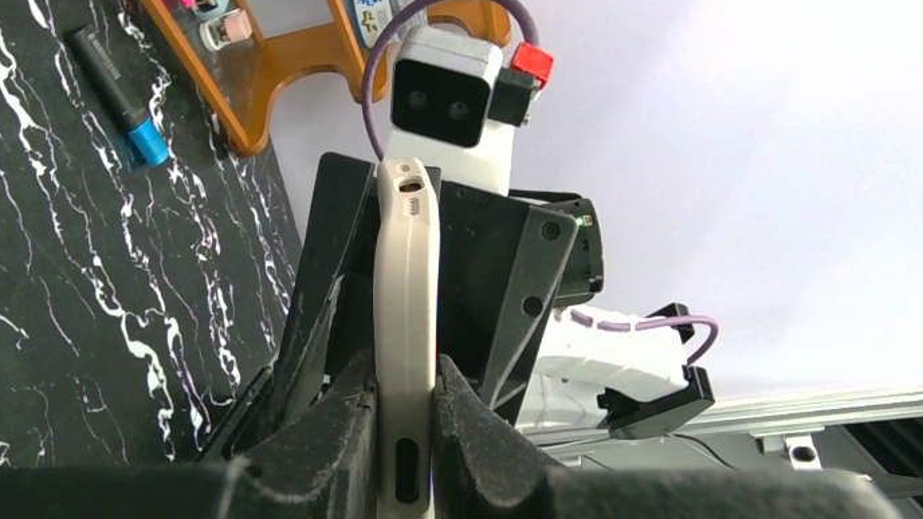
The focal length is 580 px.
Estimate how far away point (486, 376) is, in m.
0.21
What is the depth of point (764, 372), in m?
0.84
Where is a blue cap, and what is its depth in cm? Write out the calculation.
Pixel: (149, 142)
Opposite edges: (138, 126), (162, 161)
Size in pixels = √((162 − 138)² + (161 − 126)²) = 42 px
Physical size ≈ 3.1 cm
Distance = focal length × physical size / size in pixels = 580 × 3.1 / 42 = 42.8 cm
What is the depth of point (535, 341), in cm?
23.9
